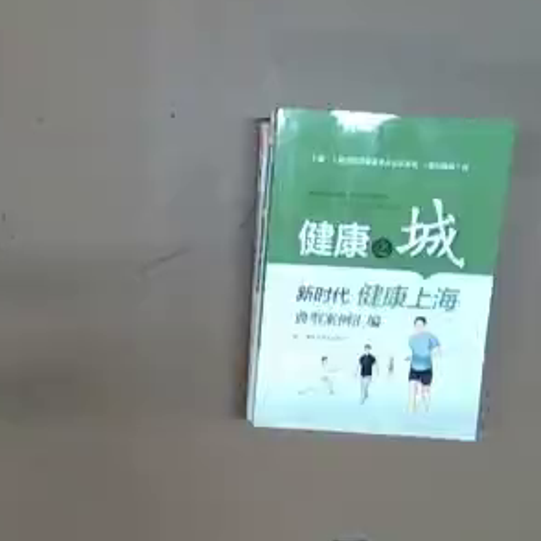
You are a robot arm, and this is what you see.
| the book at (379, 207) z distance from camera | 52cm. |
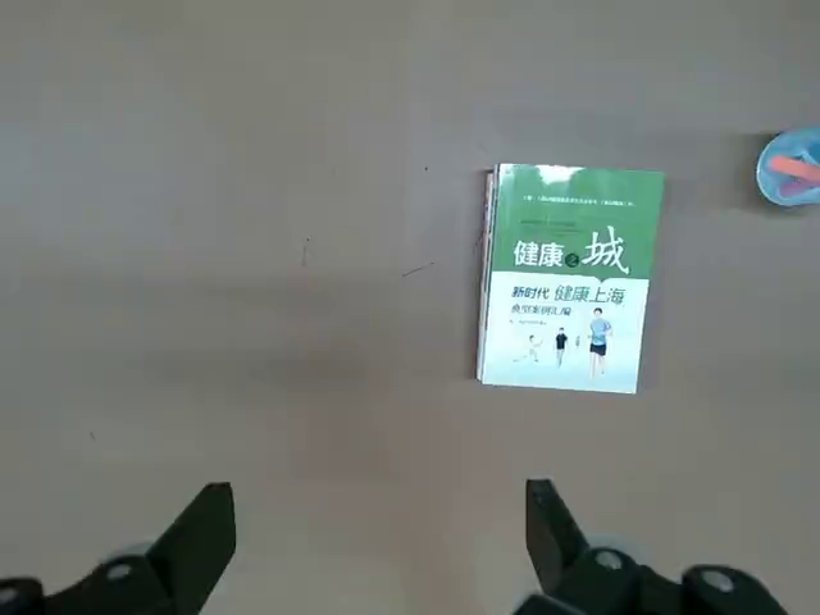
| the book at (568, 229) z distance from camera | 53cm. |
